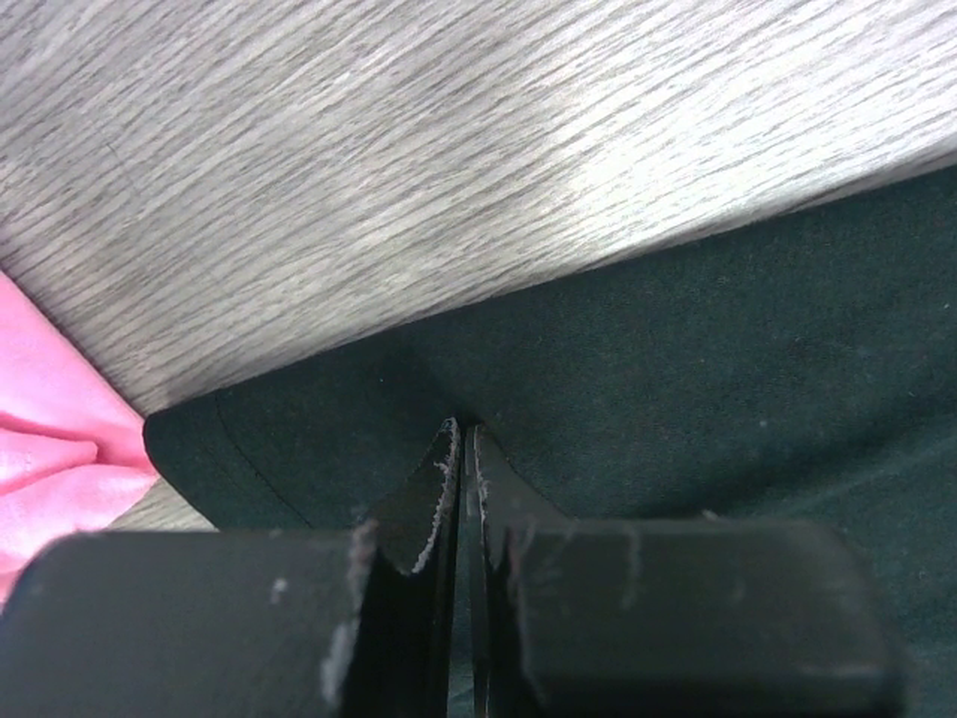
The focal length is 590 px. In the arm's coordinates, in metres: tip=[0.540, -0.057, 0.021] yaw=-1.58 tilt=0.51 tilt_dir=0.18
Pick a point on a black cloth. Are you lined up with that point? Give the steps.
Black cloth: pixel (763, 370)
Going straight down, the gripper lands at: (467, 432)
Offset right in the picture: about 0.070 m
Offset up in the picture: about 0.021 m
Picture right, in the arm's axes = (cos(yaw), sin(yaw)) = (cos(-1.58), sin(-1.58)) = (-0.009, -1.000)
Picture up, in the arm's axes = (-sin(yaw), cos(yaw)) = (1.000, -0.009)
Move = offset right * picture right + offset up * picture up = 0.070 * (-0.009, -1.000) + 0.021 * (1.000, -0.009) = (0.020, -0.070) m
New position = tip + move = (0.540, -0.057) + (0.020, -0.070) = (0.560, -0.127) m
Distance to move = sqrt(0.020^2 + (-0.070)^2) = 0.073 m
Lined up (within 0.02 m)? 0.073 >= 0.02, so no
